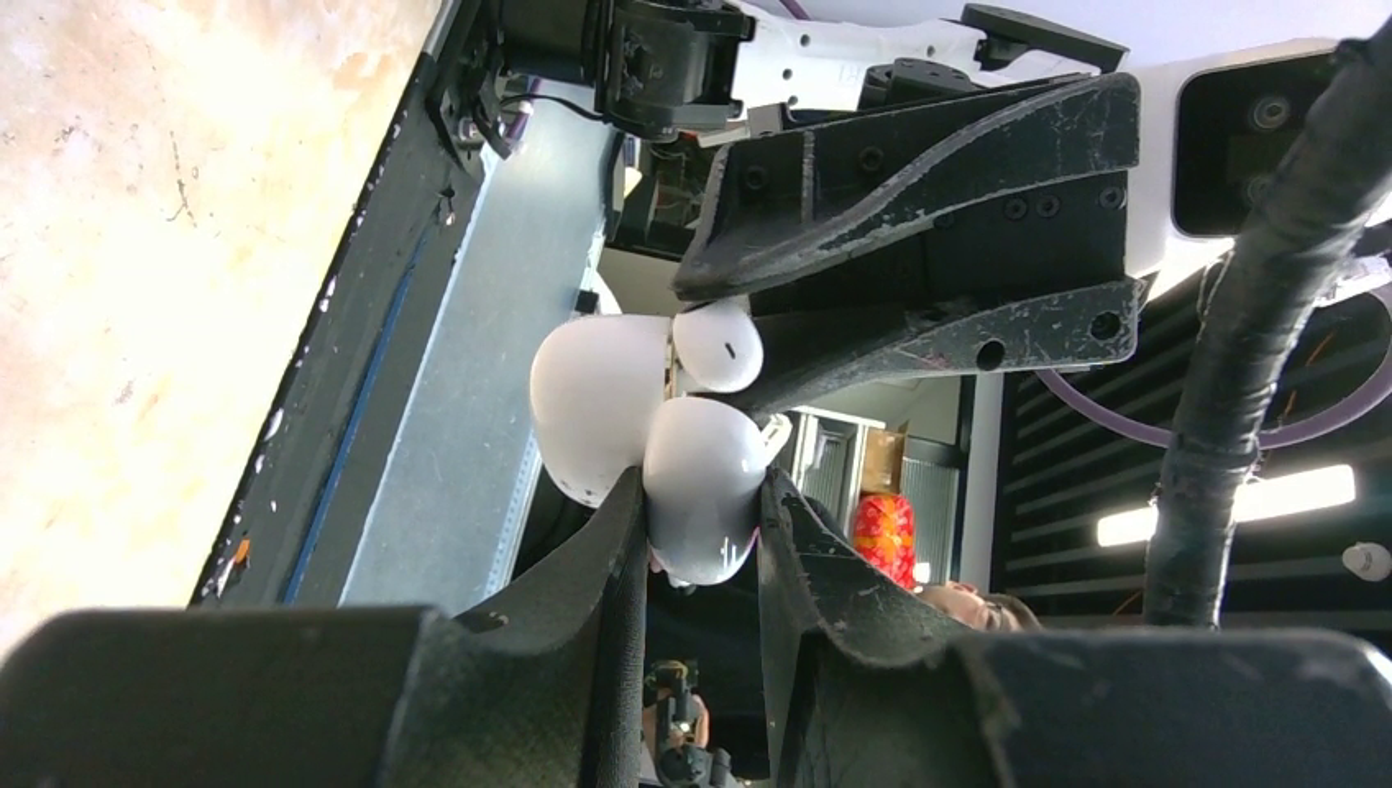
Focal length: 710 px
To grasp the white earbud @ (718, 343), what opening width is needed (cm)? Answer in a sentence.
I'd estimate 1.6 centimeters.

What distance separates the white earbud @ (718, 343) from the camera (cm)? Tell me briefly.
13.6 centimeters or so.

